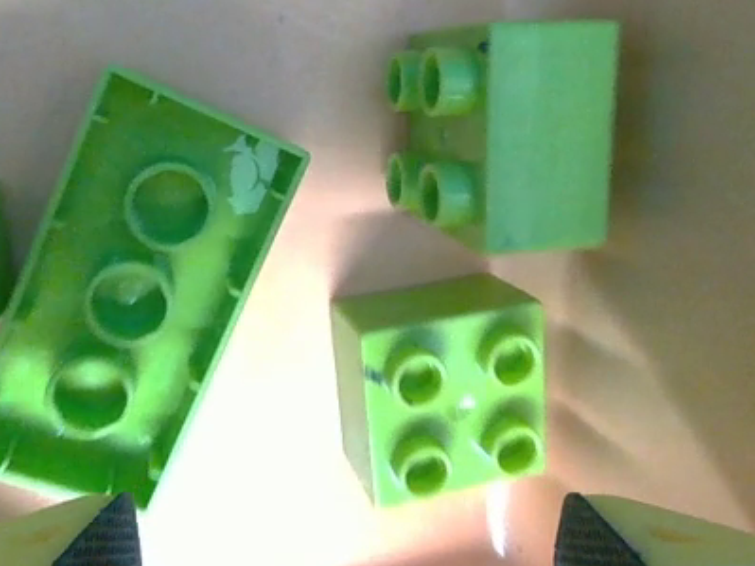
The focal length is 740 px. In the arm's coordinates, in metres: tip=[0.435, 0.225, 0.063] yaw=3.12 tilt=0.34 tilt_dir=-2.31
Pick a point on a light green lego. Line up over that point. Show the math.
Light green lego: at (438, 362)
Spot straight below the gripper: (292, 400)
Gap right in the picture ≈ 0.021 m
Gap up in the picture ≈ 0.012 m
Picture right, in the arm's axes = (cos(yaw), sin(yaw)) = (cos(3.12), sin(3.12)) = (-1.000, 0.022)
Picture up, in the arm's axes = (-sin(yaw), cos(yaw)) = (-0.022, -1.000)
Move = gap right × picture right + gap up × picture up = 0.021 × (-1.000, 0.022) + 0.012 × (-0.022, -1.000) = (-0.021, -0.012) m
Goal = tip + move = (0.435, 0.225) + (-0.021, -0.012) = (0.414, 0.213) m
Distance to move = √((-0.021)² + (-0.012)²) = 0.024 m
Lined up already (within 0.02 m)? 0.024 ≥ 0.02, so no
